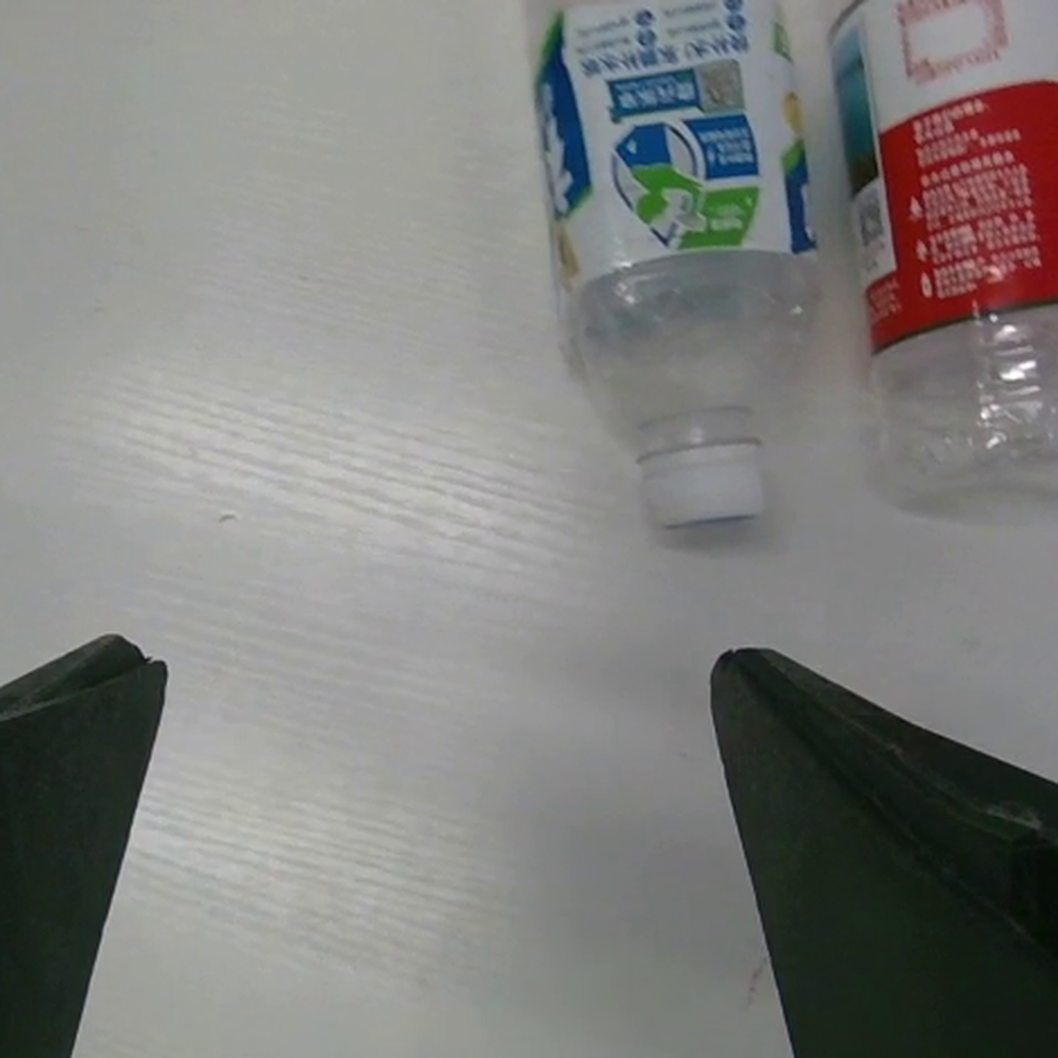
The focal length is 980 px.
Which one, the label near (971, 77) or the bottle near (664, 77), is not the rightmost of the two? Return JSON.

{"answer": "the bottle"}

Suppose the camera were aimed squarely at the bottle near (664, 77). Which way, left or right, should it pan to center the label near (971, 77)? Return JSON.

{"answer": "right"}

